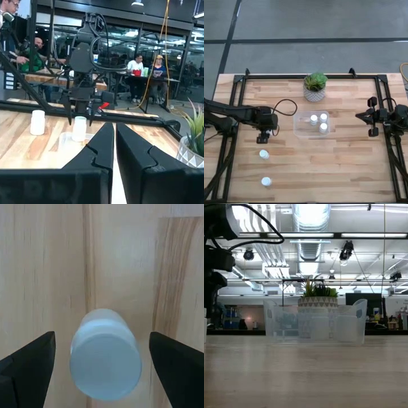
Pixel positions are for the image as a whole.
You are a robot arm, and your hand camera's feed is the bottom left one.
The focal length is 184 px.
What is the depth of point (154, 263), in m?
0.151
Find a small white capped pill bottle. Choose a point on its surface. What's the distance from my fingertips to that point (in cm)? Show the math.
Where the fingertips would meet: at (103, 340), depth ≈ 11.0 cm
Small white capped pill bottle: at (105, 354), depth ≈ 9.0 cm
Ahead = object depth − fingertip depth = 9.0 − 11.0 = -2.0 cm
Right of the fingertips ≈ -0.1 cm
Down from the fingertips ≈ 0.4 cm
Total distance = √(ahead² + right² + down²) = √((-2.0)² + (-0.1)² + 0.4²) = 2.0 cm
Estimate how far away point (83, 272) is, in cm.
15.5
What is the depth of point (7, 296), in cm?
16.1
